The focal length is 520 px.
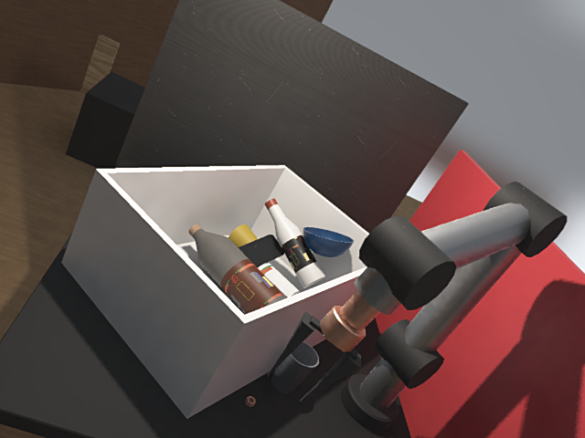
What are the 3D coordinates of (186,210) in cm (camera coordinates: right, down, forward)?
(-24.1, -2.0, 117.2)

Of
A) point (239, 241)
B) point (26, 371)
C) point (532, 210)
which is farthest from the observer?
point (239, 241)

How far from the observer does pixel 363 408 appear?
1.024m

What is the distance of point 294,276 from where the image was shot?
1.383 meters

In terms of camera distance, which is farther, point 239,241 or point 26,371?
point 239,241

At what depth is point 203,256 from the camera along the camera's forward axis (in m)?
1.147

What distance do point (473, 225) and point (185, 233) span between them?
2.265ft

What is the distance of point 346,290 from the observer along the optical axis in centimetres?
106.9

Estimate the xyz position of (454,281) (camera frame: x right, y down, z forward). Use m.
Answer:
(0.290, 0.112, 0.938)

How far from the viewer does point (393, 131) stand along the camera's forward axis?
1.483 m

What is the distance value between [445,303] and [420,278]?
0.310m

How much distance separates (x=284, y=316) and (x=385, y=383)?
291mm

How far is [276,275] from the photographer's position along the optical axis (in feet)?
3.922

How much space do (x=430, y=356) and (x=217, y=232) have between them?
0.622 meters

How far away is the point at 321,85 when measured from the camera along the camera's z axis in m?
1.409

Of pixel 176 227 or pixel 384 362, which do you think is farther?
pixel 176 227

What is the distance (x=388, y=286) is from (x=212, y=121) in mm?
894

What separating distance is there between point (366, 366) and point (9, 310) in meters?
1.456

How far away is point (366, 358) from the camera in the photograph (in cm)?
123.8

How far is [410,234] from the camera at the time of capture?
0.706 metres

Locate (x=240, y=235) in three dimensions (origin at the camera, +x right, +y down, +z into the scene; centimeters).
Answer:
(-13.0, 4.3, 129.6)

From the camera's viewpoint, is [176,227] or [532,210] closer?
[532,210]

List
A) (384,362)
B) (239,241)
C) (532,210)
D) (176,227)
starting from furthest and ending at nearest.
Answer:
1. (239,241)
2. (176,227)
3. (384,362)
4. (532,210)
